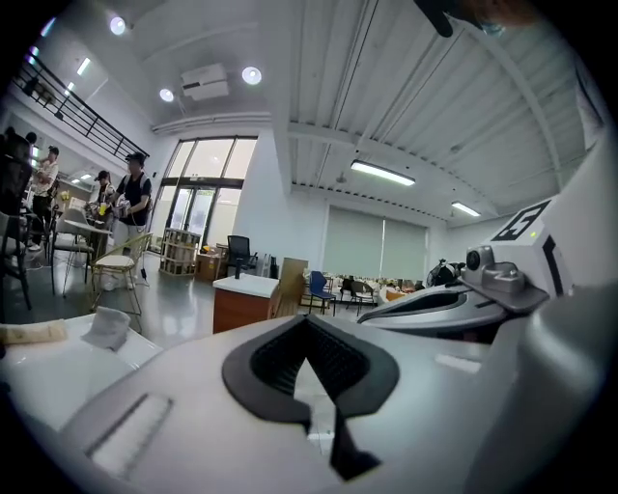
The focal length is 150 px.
From the viewpoint of this photo, the spot at x=395, y=224 is 4.0 m away.
The photo places the spot at x=368, y=233 at a depth of 3.9 m.
The estimated depth of the spot at x=369, y=284 from the camera is 3.8 m.
Comparing the spot at x=229, y=145 and the spot at x=407, y=192, the more distant object is the spot at x=229, y=145.
The z-distance from the camera to the spot at x=320, y=172 is 2.9 m.
The spot at x=369, y=284 lies at a distance from the spot at x=229, y=145 of about 6.2 m.
The distance separating the spot at x=368, y=233 and the spot at x=407, y=192 is roughly 1.5 m.
The depth of the spot at x=357, y=271 is 3.8 m.
